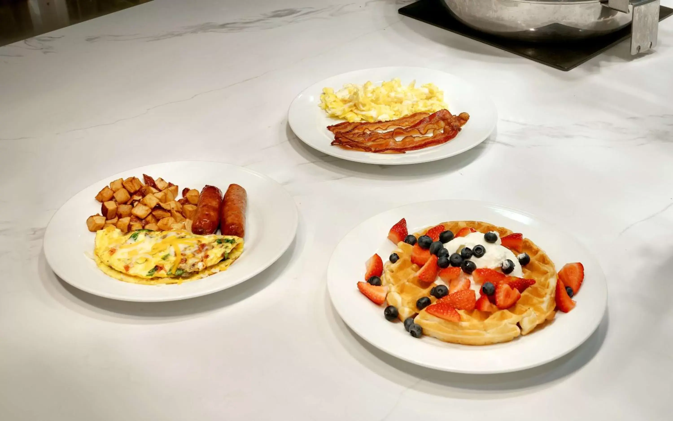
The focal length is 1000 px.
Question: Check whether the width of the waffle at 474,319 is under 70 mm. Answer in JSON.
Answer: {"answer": false}

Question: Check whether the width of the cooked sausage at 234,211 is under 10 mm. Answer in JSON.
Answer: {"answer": false}

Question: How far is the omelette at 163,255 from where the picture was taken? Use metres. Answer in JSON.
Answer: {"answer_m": 1.031}

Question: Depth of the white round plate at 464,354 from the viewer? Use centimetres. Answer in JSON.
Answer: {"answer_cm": 91.6}

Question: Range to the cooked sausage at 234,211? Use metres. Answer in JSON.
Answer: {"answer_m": 1.091}

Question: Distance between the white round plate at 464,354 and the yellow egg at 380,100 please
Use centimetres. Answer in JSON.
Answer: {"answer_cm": 50.5}

